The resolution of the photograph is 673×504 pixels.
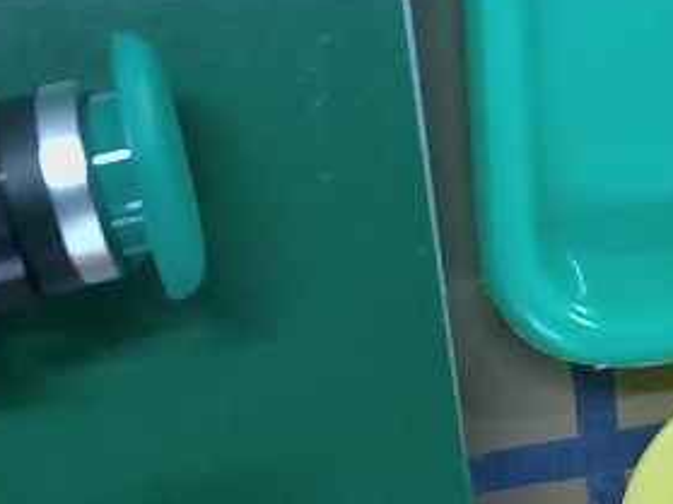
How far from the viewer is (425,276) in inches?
7.29

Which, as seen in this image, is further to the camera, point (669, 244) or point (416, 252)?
point (669, 244)

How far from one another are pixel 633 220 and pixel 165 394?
12.7 centimetres

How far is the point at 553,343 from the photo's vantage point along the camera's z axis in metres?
0.235

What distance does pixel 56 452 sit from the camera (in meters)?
0.180

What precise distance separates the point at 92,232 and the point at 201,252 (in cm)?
1.8

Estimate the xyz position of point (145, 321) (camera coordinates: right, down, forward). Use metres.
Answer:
(-0.031, 0.011, 0.181)

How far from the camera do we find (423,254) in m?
0.185

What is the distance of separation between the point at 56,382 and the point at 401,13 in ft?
0.265

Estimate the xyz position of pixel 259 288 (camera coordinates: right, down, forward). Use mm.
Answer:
(-13, 6, 183)

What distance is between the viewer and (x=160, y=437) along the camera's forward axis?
0.598 feet

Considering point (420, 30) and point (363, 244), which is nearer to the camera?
point (363, 244)

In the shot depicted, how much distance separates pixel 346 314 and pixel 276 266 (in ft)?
0.046

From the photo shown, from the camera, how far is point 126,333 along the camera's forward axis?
18.1 cm

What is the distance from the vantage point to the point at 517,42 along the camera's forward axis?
0.231 m

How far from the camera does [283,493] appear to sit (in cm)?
18.5

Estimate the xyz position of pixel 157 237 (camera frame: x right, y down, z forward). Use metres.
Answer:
(-0.025, -0.002, 0.157)

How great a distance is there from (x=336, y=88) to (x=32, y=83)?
4.8cm

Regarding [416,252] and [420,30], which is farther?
[420,30]

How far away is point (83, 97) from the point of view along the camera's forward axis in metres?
0.159

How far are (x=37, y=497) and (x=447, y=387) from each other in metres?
0.070
